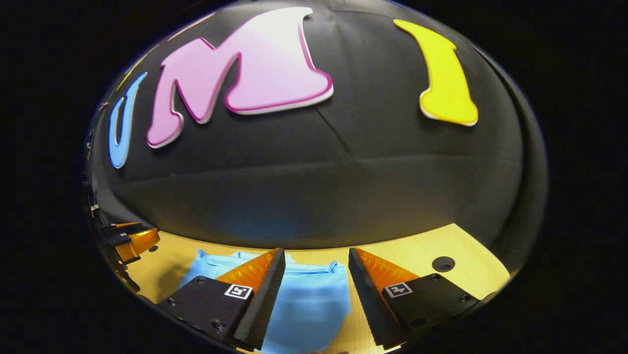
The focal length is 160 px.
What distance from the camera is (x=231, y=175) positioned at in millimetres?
224

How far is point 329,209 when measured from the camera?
251 millimetres

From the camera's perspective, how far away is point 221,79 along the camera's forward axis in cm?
15.7

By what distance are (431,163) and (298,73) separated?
258 mm

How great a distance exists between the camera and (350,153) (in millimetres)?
210

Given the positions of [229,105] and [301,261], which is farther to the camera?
[301,261]

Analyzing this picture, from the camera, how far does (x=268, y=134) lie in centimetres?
19.9

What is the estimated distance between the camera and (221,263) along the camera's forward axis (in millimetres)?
290

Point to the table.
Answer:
[417,250]

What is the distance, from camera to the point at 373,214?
0.838ft

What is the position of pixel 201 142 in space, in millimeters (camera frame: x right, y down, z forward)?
(-180, -70, 197)

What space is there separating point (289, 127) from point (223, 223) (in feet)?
0.837

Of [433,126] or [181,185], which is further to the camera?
[181,185]

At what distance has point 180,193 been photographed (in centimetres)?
24.2

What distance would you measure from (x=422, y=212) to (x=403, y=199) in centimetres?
7.4

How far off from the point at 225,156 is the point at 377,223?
291mm

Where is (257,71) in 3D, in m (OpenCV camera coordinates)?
(-0.080, -0.173, 0.158)
